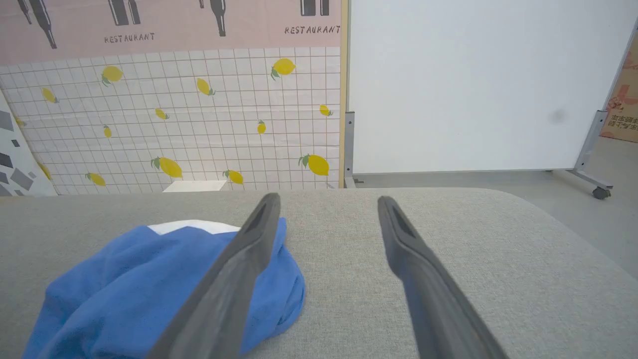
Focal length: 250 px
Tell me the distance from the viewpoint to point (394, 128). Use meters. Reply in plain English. Point (394, 128) is at a depth of 0.981 meters.
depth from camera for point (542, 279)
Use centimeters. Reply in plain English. The range from the camera to point (542, 279) is 25.2 centimeters.
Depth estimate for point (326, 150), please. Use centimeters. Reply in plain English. Point (326, 150) appears at a camera distance of 85.0 centimeters.
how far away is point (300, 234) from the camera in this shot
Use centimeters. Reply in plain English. Looking through the camera, point (300, 234) is about 32.0 centimeters away.
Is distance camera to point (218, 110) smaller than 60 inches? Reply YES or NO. YES
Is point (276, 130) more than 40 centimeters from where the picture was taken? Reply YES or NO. YES
